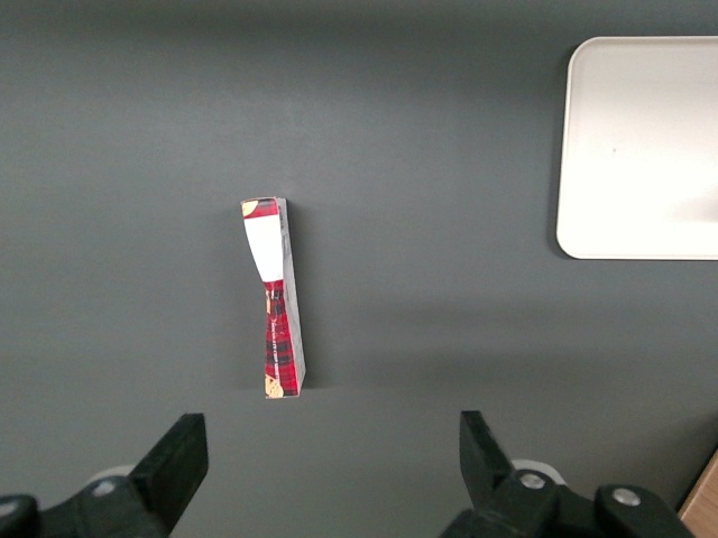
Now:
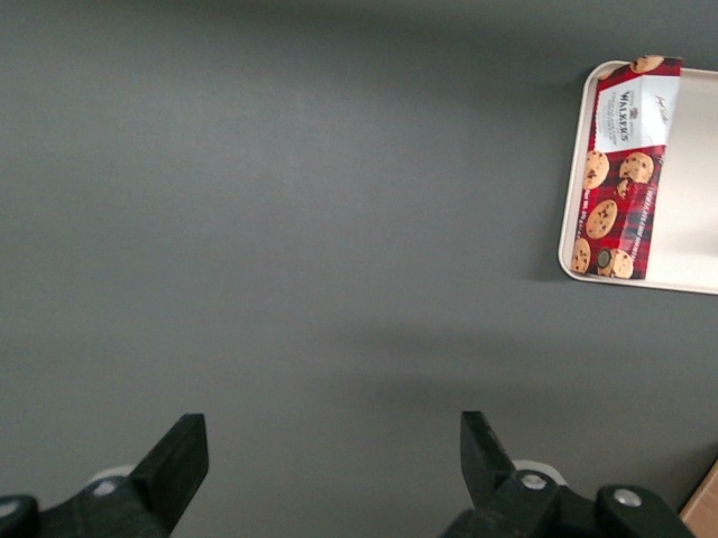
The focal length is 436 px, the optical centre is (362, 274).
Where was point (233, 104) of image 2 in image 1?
[225, 121]
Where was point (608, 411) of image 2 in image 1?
[619, 383]
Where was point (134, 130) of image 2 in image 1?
[134, 156]
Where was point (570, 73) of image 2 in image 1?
[552, 54]
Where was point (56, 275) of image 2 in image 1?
[77, 300]
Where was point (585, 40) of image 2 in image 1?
[564, 20]
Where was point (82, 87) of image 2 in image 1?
[81, 120]
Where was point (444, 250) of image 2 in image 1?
[443, 241]
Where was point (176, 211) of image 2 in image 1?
[182, 229]
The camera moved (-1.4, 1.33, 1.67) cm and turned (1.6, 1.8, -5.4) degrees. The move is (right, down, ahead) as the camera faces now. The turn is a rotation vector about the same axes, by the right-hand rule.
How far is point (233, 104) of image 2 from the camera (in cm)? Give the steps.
In image 1: (225, 121)
Lens distortion: small
With the camera's turn undone = (225, 121) rotated by (-1.6, -1.8, 5.4) degrees = (226, 120)
Parallax in y = 120 - 104 = 16 px
Pixels from centre = 120 - 274 = -154 px
Depth = (focal length · move down - pixels from centre · move ahead) / parallax = (436 · 1.33 - (-154) · 1.67) / 16 = (579.88 - (-257.18)) / 16 = 837.06 / 16 = 52.3 cm
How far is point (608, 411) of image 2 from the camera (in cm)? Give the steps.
In image 1: (619, 383)
Lens distortion: small
With the camera's turn undone = (619, 383) rotated by (-1.6, -1.8, 5.4) degrees = (591, 417)
Parallax in x = 591 - 608 = -17 px
Pixels from centre = 591 - 362 = 229 px
Depth = (focal length · move right - pixels from centre · move ahead) / parallax = (436 · (-1.4) - 229 · 1.67) / (-17) = (-610.4 - 382.43) / (-17) = -992.83 / (-17) = 58.4 cm
